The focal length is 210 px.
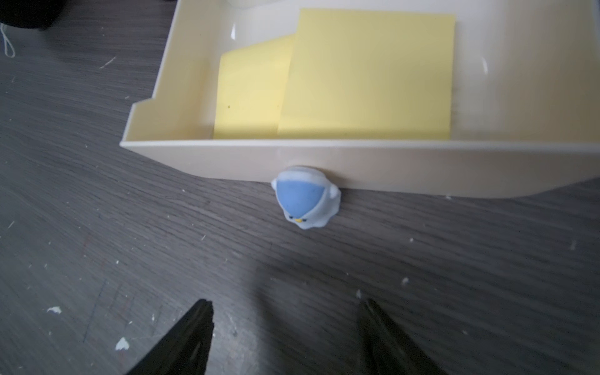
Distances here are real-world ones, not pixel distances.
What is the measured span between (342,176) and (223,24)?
14.3 centimetres

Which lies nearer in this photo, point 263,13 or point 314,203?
point 314,203

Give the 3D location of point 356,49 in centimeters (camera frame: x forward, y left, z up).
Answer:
(10.1, -3.2, 6.3)

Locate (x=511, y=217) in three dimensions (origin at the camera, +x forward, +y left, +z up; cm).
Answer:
(9.0, -9.5, -1.2)

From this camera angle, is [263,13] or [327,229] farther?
[263,13]

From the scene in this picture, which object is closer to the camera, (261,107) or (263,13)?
(261,107)

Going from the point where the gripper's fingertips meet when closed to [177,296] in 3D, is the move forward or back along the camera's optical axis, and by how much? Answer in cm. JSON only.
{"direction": "forward", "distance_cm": 3.5}

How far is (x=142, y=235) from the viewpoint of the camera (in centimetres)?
14.9

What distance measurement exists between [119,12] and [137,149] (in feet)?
0.82

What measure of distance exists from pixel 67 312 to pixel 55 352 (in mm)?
25

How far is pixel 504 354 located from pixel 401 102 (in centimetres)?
10.1

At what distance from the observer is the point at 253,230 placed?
125 millimetres

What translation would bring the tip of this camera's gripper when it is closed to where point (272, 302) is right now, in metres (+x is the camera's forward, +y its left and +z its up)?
(0.017, 0.010, -0.006)

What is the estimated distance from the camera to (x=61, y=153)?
0.676 feet

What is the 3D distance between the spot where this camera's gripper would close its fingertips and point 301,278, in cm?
1.7

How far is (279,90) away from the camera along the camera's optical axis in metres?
0.11

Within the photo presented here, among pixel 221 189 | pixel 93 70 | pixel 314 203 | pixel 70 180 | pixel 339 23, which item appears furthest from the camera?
pixel 93 70

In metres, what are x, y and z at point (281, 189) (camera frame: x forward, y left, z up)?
(0.085, 0.003, 0.000)

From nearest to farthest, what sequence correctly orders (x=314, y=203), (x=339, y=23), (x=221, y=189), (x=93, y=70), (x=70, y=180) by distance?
(x=314, y=203) → (x=339, y=23) → (x=221, y=189) → (x=70, y=180) → (x=93, y=70)

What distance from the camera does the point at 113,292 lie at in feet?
0.48

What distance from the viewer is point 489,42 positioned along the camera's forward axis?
0.351ft

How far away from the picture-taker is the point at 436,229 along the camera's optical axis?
0.10 meters

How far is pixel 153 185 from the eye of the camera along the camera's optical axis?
156 mm

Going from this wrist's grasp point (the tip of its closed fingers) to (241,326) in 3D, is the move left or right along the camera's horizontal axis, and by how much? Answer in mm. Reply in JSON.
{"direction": "left", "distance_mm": 27}

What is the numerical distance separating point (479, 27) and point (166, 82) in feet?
0.56

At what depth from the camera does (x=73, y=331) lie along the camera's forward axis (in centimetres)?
15.0

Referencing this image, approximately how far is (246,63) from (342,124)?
2.84 inches
